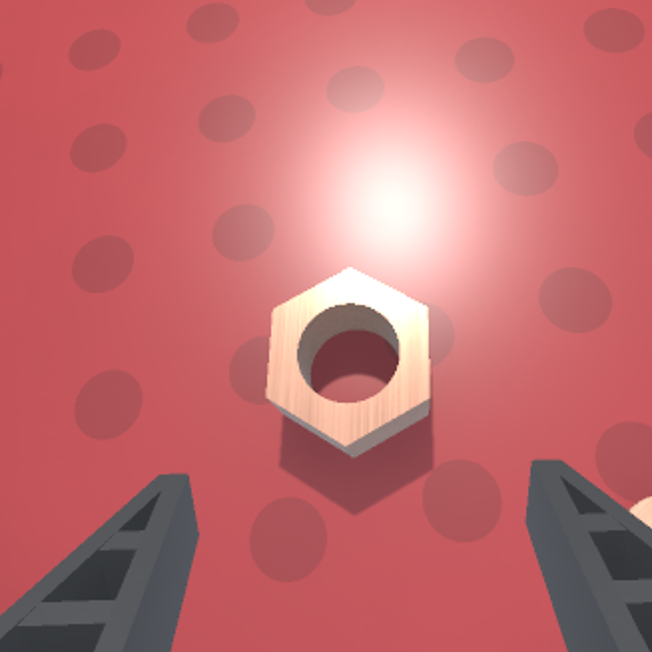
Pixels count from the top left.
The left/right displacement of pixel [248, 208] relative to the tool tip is 3 centimeters to the left.
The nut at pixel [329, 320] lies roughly 7 centimeters from the fingertips.
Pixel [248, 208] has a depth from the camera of 19 centimeters.
